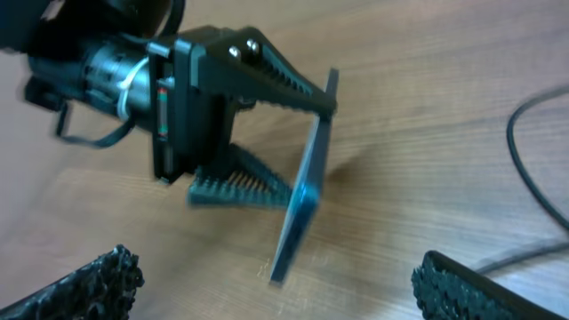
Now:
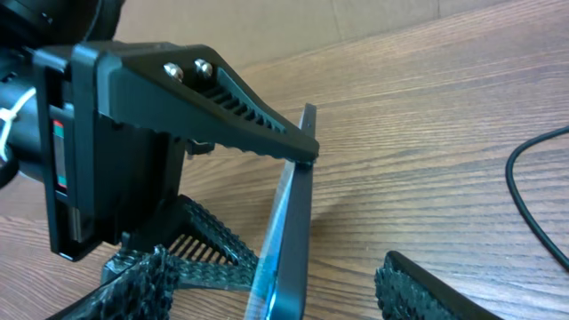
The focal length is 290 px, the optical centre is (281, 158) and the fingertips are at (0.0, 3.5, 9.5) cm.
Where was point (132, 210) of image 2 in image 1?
[205, 151]
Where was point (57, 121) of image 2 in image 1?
[162, 90]
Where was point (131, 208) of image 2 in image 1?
[202, 150]
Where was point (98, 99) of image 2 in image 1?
[190, 75]
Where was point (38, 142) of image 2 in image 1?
[148, 105]
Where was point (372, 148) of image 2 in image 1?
[391, 107]
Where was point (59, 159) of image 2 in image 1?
[162, 116]
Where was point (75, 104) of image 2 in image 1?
[175, 79]
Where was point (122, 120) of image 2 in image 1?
[205, 89]
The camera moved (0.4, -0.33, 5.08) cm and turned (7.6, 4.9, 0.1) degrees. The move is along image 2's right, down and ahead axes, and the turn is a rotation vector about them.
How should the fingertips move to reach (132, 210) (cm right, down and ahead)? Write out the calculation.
In image 1: (205, 151)
Lens distortion: small
Without the rotation = (205, 151) rotated by (-7.6, -4.9, -0.1) degrees = (177, 190)
Shift in x = 177 - 132 = 45 px
Pixels from centre = 177 - 281 = -104 px
Depth = (focal length · move right - pixels from centre · move ahead) / shift = (290 · 0.4 - (-104) · 5.08) / 45 = (116 - (-528.32)) / 45 = 644.32 / 45 = 14.3 cm
Right of the camera = (x - centre x) · depth / focal length = (132 - 281) · 14.3 / 290 = -7.3 cm
Down from the camera = (y - centre y) · depth / focal length = (210 - 158) · 14.3 / 290 = 2.6 cm
Offset = (right, down, depth) - fingertips = (-7.3, 2.6, 14.3) - (0.0, 3.5, 9.5) = (-7.3, -0.9, 4.8) cm
If I closed now, would that point be between the fingertips? no
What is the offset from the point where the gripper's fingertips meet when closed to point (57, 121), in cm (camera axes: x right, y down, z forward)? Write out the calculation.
In image 1: (162, 90)
Lens distortion: small
Without the rotation = (162, 90) rotated by (-7.6, -4.9, -0.1) degrees = (135, 128)
Shift in x = 135 - 57 = 78 px
Pixels from centre = 135 - 281 = -146 px
Depth = (focal length · move right - pixels from centre · move ahead) / shift = (290 · 0.4 - (-146) · 5.08) / 78 = (116 - (-741.68)) / 78 = 857.68 / 78 = 11.0 cm
Right of the camera = (x - centre x) · depth / focal length = (57 - 281) · 11.0 / 290 = -8.5 cm
Down from the camera = (y - centre y) · depth / focal length = (121 - 158) · 11.0 / 290 = -1.4 cm
Offset = (right, down, depth) - fingertips = (-8.5, -1.4, 11.0) - (0.0, 3.5, 9.5) = (-8.5, -4.9, 1.5) cm
If I closed now, would that point be between the fingertips? no
